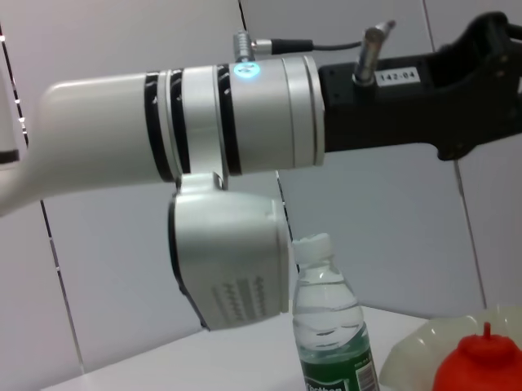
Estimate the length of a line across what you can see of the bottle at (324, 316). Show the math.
True span ~ 5.7 cm
Endpoints: (292, 323), (361, 309)
Span in pixels = sqrt((361 - 292)**2 + (323 - 309)**2) = 70 px
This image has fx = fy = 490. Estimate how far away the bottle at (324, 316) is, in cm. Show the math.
Distance = focal length * true span / span in pixels = 490 * 5.7 / 70 = 39.9 cm
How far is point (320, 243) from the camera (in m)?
0.40
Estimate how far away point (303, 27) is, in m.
0.78
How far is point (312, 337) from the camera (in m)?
0.39
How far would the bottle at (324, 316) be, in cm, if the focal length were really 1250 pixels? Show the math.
Distance = focal length * true span / span in pixels = 1250 * 5.7 / 70 = 101.8 cm
